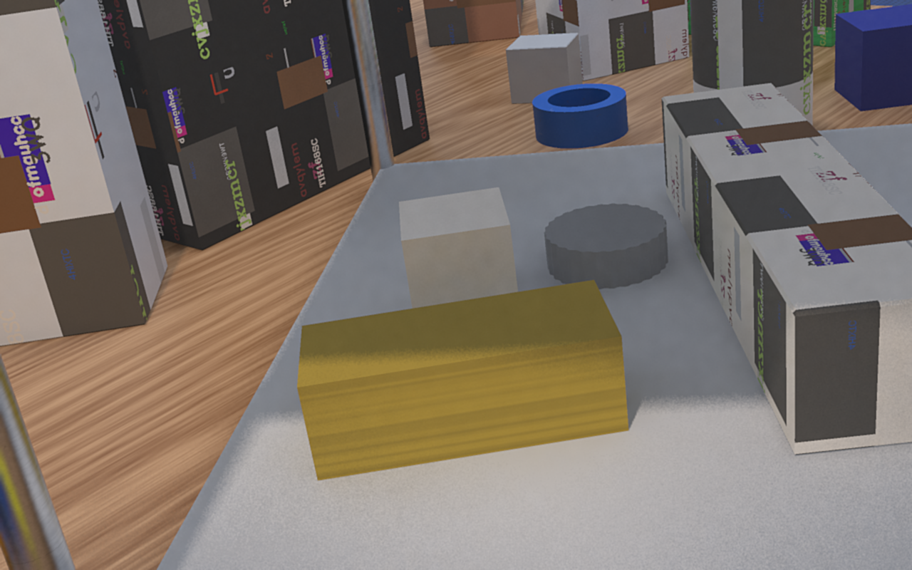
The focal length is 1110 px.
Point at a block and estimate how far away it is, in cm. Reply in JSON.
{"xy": [542, 65], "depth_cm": 61.9}
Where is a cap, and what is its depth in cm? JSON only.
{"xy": [607, 245], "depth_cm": 37.0}
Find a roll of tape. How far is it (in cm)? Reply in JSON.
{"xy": [581, 120], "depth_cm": 54.5}
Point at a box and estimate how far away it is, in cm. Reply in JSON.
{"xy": [797, 263], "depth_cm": 28.1}
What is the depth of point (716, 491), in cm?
26.7
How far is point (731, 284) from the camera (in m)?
0.329
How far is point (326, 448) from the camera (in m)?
0.288
